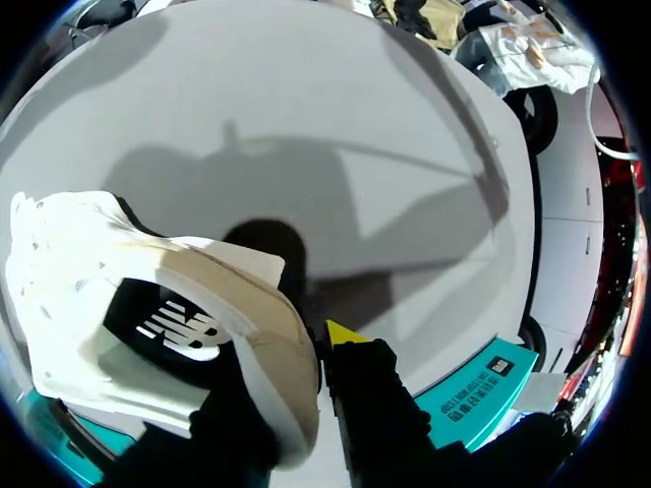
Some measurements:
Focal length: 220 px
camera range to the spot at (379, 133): 19.8 centimeters
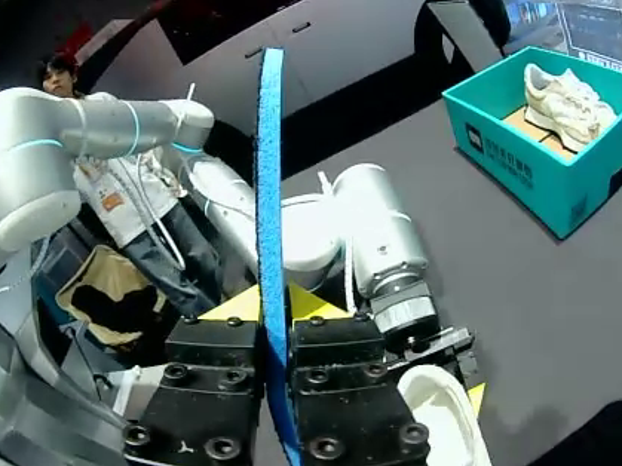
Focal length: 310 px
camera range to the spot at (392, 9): 200.5 centimeters
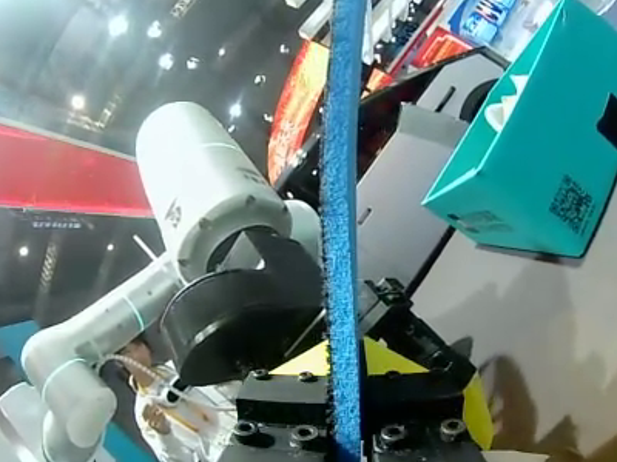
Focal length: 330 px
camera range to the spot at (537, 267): 31.0 centimeters
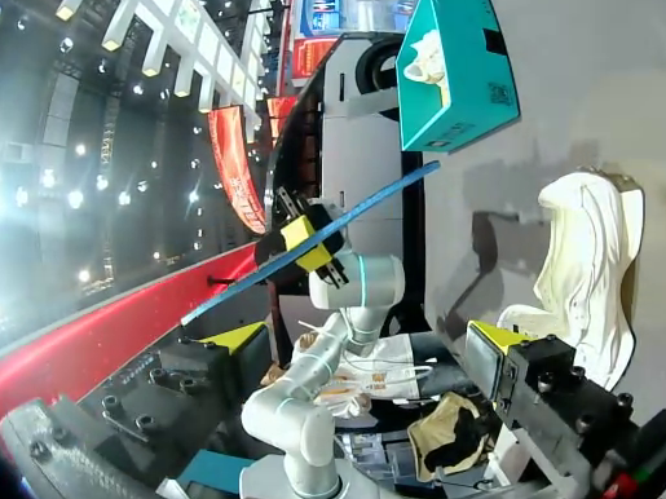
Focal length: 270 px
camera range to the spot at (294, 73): 553.8 centimeters
